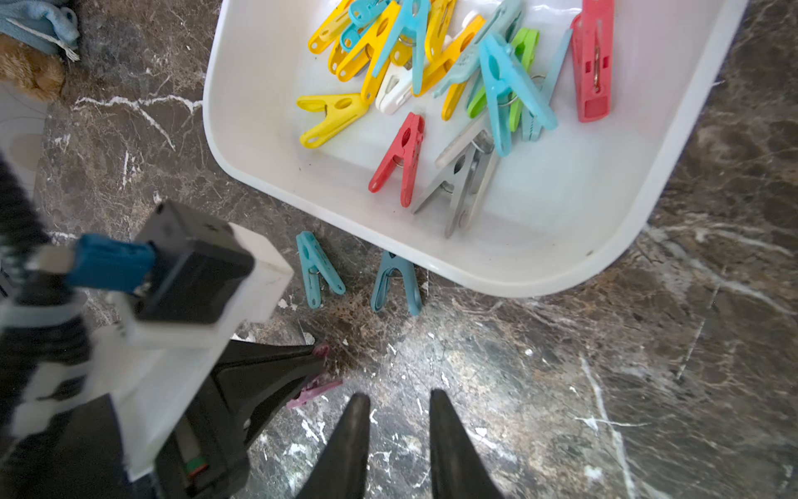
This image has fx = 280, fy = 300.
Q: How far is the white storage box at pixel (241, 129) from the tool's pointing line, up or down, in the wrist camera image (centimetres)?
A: up by 7.0cm
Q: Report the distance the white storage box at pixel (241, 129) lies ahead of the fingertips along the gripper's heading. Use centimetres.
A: 14.6cm
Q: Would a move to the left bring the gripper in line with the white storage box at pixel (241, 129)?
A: yes
